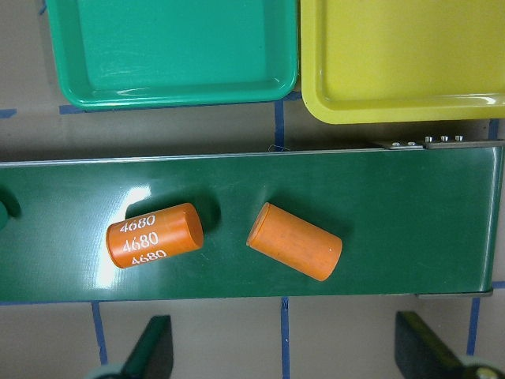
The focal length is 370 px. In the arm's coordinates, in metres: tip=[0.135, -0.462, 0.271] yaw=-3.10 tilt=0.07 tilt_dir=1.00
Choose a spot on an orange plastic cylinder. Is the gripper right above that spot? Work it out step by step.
Orange plastic cylinder: at (285, 237)
Going straight down, the gripper lands at: (275, 219)
Gap right in the image: about 0.009 m
Gap up in the image: about -0.016 m
Image right, in the arm's axes = (cos(yaw), sin(yaw)) = (cos(-3.10), sin(-3.10)) = (-0.999, -0.042)
Image up, in the arm's axes = (-sin(yaw), cos(yaw)) = (0.042, -0.999)
Move = gap right * image right + gap up * image up = 0.009 * (-0.999, -0.042) + (-0.016) * (0.042, -0.999) = (-0.010, 0.016) m
Target = tip + move = (0.135, -0.462) + (-0.010, 0.016) = (0.125, -0.446) m
Distance to move = sqrt((-0.010)^2 + 0.016^2) = 0.019 m
Lined up (within 0.02 m)? 0.019 < 0.02, so yes
